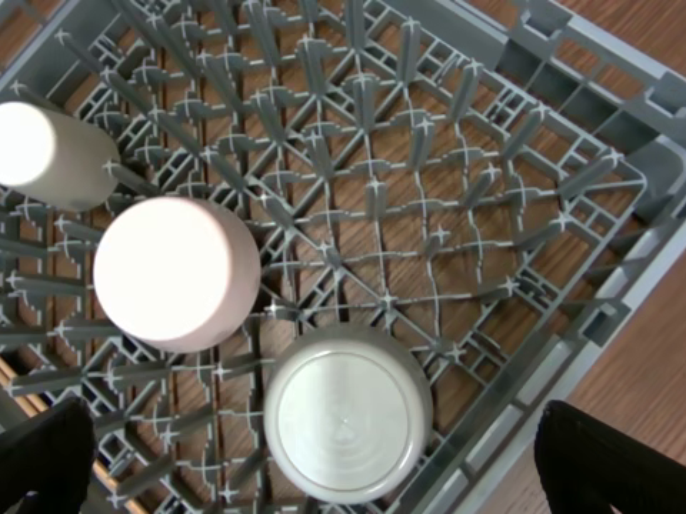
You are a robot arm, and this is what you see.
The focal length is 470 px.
The spot at pixel <512, 62> and the spot at pixel <682, 143>: distance? I need it in inches. Roughly is fine. Tell me briefly.
Answer:
That's roughly 5 inches.
Measure how far the spot at pixel <446, 253> and the spot at pixel <263, 214> are from each other. I need it in inches. Roughly is fine. Tell me briefly.
Answer:
Around 6 inches, point to point.
Tell me the distance between the camera and the spot at pixel <682, 143>. I need it in inches. Roughly is fine. Tell me briefly.
Answer:
I'd say 13 inches.
Under 28 inches from the camera, the spot at pixel <446, 253>?
Answer:
Yes
Measure the spot at pixel <299, 100> to the spot at pixel <75, 309>, straight line. I need it in inches. Roughly is fine. Tell me briefly.
Answer:
It comes to 11 inches.
